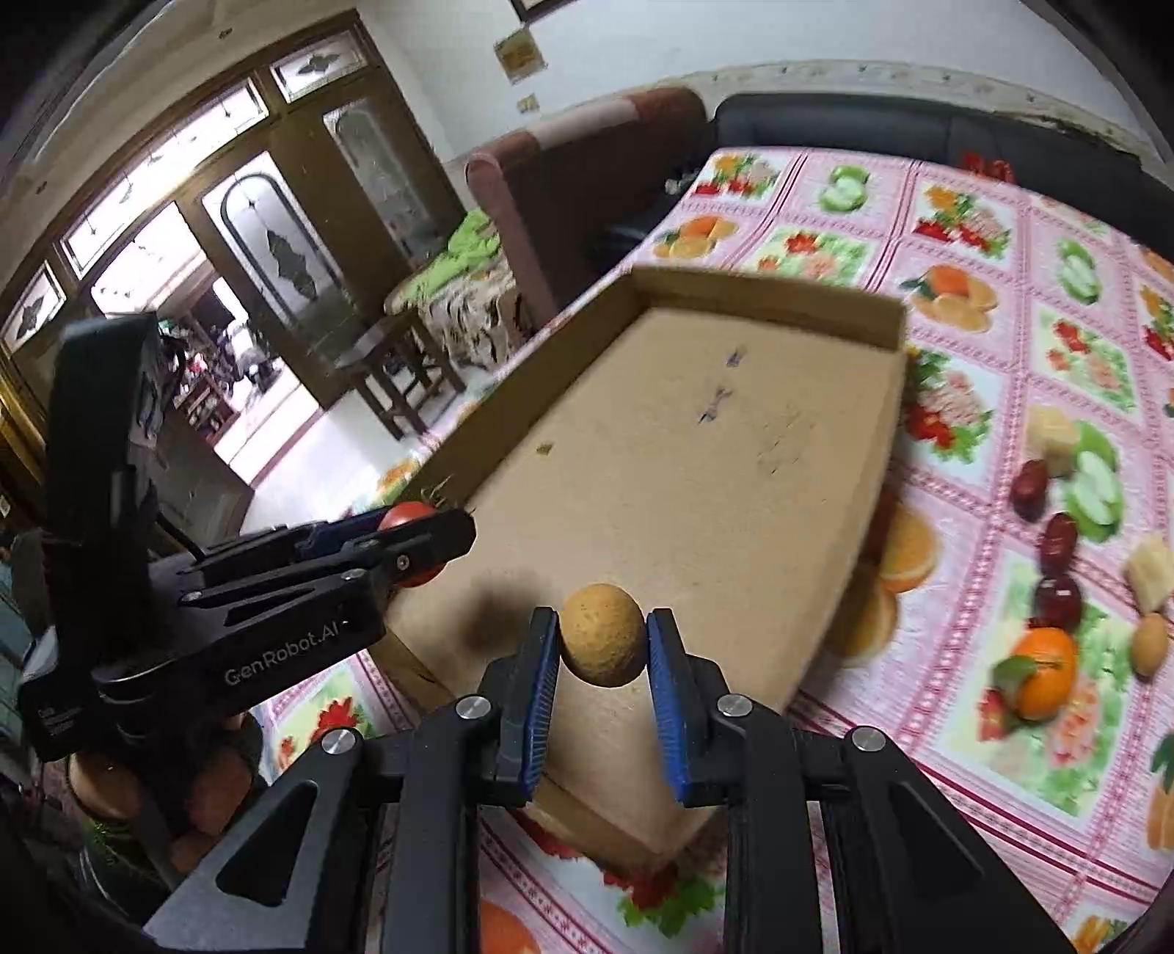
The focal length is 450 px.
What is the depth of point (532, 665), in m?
0.095
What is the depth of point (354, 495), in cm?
180.8
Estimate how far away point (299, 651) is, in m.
0.083
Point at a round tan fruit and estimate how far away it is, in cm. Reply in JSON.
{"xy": [602, 644], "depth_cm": 11.0}
